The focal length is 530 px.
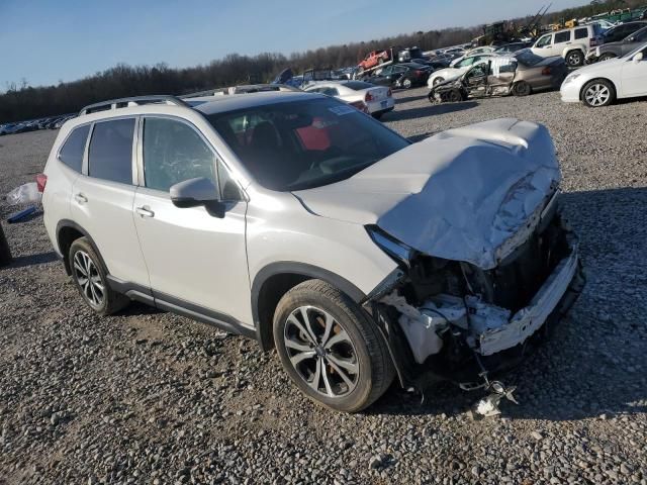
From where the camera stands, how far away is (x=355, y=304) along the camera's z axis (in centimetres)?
276

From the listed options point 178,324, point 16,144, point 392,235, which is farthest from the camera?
point 16,144

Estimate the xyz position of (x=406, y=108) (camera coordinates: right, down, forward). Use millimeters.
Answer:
(3332, -5351, 21047)

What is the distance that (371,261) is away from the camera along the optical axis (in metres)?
2.63

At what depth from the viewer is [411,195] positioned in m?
2.82

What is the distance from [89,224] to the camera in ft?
15.0

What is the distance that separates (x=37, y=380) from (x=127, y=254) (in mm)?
1216

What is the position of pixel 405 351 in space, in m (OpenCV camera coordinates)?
(0.42, 0.56, 2.71)

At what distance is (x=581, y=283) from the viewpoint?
135 inches

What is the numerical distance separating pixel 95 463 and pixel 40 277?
4357 mm

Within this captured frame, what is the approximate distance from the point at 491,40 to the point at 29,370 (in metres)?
42.5

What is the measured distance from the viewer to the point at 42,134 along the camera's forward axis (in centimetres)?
4494

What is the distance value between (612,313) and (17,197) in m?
13.5

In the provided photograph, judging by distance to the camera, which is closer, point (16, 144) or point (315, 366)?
point (315, 366)

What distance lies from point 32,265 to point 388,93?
43.5 ft

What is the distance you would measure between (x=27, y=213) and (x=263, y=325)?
971 centimetres

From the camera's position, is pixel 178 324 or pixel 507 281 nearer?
pixel 507 281

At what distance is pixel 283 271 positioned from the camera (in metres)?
3.01

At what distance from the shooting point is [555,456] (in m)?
2.58

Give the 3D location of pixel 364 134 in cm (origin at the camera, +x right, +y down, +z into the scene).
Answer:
(32, -84, 412)

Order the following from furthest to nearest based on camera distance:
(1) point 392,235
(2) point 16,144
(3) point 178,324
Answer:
(2) point 16,144 > (3) point 178,324 > (1) point 392,235

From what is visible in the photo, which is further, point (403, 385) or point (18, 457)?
point (18, 457)

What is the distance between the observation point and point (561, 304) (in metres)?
3.19
